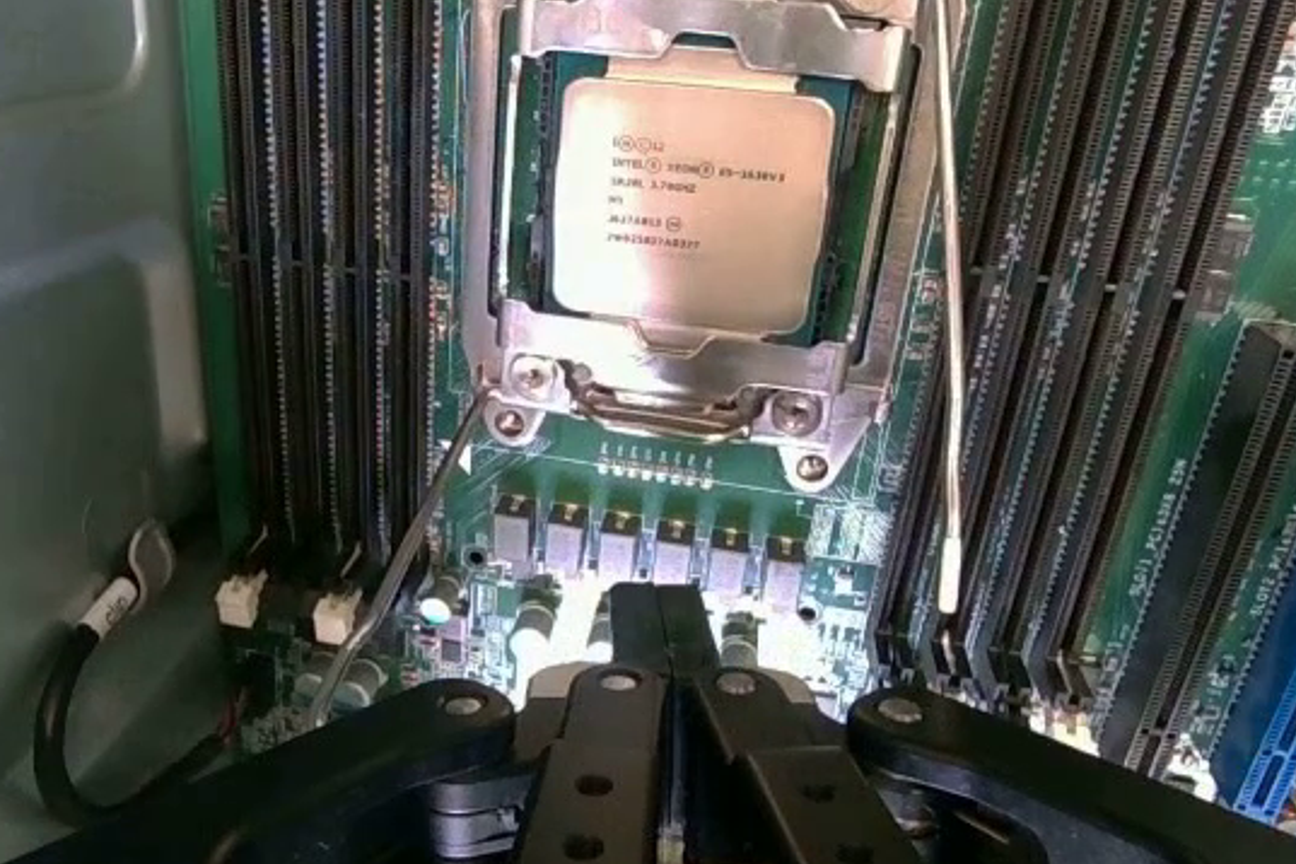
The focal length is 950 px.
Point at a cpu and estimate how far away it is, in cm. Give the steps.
Position in the image: (689, 208)
Edges: (553, 202), (824, 229)
Size in the image = √((824 - 553)² + (229 - 202)²) = 272 px
True size ≈ 4.4 cm
Depth = focal length × true size / size in the image = 950 × 4.4 / 272 = 15.4 cm
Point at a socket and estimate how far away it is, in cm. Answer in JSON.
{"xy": [536, 27], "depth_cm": 14.7}
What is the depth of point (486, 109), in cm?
16.1
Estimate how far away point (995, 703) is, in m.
0.172
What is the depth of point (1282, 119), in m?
0.141
